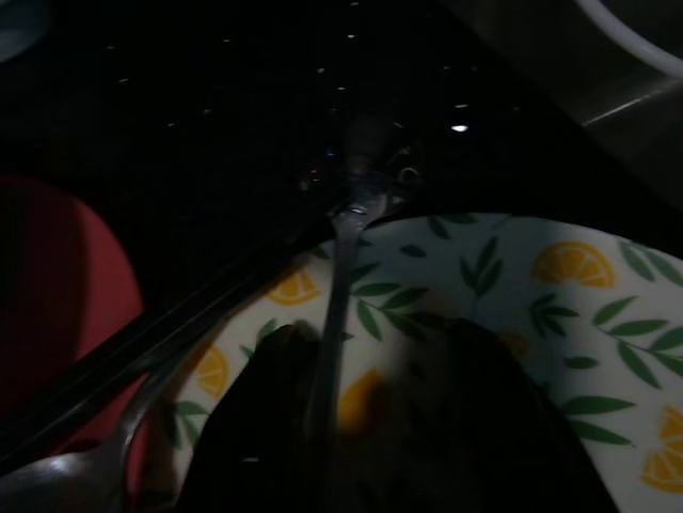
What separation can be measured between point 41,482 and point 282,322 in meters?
0.069

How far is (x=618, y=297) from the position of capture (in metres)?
0.120

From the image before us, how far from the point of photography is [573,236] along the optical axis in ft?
0.407

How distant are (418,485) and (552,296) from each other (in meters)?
0.063

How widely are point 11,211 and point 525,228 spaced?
171 millimetres

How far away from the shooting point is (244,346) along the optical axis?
123 millimetres

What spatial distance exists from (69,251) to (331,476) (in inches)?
4.26

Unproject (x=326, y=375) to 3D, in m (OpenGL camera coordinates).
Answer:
(-0.005, -0.030, -0.109)

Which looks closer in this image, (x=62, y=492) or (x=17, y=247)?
(x=62, y=492)

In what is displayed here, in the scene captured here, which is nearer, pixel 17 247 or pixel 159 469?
pixel 159 469

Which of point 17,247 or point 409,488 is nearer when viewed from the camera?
point 409,488

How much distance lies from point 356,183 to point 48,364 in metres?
0.106

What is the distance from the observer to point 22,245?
0.143m

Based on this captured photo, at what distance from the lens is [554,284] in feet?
0.399

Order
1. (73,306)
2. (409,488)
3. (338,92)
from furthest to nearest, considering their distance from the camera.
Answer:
(338,92)
(73,306)
(409,488)

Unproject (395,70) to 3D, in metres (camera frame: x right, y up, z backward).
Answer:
(0.021, 0.079, -0.183)

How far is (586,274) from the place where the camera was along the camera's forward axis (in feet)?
0.405

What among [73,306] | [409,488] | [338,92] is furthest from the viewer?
[338,92]

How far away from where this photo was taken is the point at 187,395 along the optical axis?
0.386 feet

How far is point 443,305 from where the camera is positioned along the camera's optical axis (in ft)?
0.402

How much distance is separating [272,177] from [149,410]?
8.6 centimetres

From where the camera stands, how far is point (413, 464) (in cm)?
9.8

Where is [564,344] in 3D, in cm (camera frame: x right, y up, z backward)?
(6.0, -2.4, -11.9)
